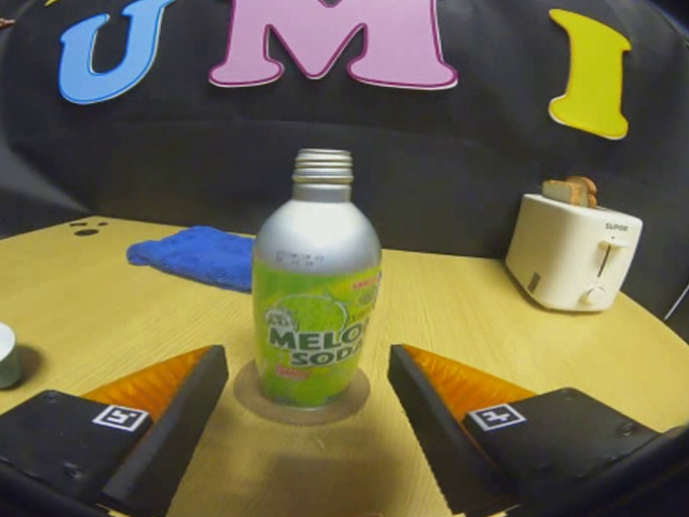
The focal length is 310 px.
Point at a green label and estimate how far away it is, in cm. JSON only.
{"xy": [313, 309], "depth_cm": 13.9}
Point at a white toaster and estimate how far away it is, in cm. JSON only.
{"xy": [546, 258], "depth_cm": 28.0}
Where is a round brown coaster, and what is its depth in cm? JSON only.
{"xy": [304, 417], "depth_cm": 16.7}
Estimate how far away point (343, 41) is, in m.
0.320
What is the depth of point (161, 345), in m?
0.226
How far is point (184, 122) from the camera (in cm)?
43.4
